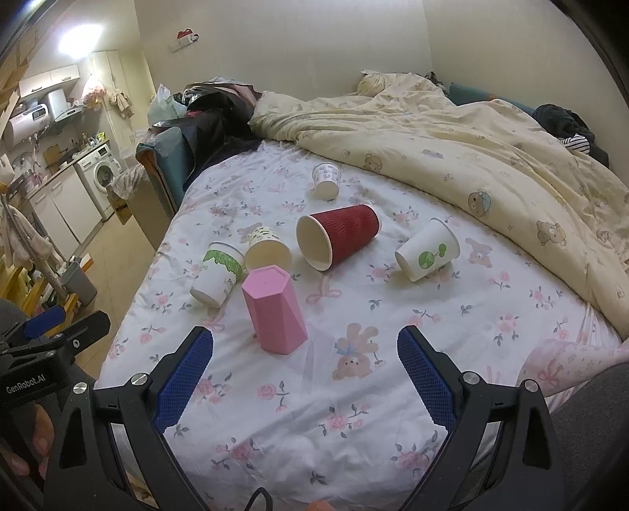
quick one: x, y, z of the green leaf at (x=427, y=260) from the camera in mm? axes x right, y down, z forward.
(166, -2, 300)
